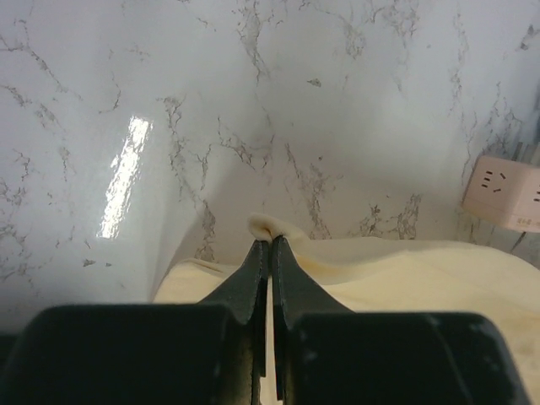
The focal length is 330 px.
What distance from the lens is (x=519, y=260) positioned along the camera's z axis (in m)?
0.296

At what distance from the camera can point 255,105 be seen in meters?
0.259

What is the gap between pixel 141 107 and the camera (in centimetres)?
24.1

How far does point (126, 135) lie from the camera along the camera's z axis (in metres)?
0.245

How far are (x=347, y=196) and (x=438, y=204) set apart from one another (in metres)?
0.101

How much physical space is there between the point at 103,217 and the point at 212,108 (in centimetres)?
12.1

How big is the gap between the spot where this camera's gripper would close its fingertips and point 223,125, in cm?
14.0

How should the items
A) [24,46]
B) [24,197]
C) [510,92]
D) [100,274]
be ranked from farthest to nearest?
[510,92] → [100,274] → [24,197] → [24,46]

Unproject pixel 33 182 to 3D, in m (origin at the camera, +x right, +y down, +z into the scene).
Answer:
(-0.177, -0.015, 0.240)

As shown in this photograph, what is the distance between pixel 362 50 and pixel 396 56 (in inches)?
1.22

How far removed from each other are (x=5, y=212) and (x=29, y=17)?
13.7 cm

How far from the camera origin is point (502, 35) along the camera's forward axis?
0.943 ft

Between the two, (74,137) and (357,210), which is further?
(357,210)

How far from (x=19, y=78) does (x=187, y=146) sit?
11.6 centimetres

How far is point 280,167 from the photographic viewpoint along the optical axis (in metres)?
0.280

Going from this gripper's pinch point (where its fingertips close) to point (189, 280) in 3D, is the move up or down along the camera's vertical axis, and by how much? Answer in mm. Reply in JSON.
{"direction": "down", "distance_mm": 50}

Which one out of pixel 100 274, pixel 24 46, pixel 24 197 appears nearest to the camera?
pixel 24 46

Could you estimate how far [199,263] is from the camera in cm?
29.1

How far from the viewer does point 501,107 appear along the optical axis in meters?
0.310

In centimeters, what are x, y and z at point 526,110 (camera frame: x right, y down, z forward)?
(24.4, -9.0, 31.8)

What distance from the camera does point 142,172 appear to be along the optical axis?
0.839ft

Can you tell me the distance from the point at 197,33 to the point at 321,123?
11.7cm

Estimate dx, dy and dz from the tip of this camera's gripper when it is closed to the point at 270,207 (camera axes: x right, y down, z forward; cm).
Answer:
(-0.2, -1.6, 14.0)

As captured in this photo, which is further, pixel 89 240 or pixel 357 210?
pixel 357 210

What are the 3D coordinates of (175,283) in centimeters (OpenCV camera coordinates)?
(-8.8, 7.0, 29.2)

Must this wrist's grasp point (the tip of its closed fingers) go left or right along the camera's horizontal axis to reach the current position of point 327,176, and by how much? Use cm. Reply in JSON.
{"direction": "right", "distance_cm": 4.8}

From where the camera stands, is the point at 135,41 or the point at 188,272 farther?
the point at 188,272
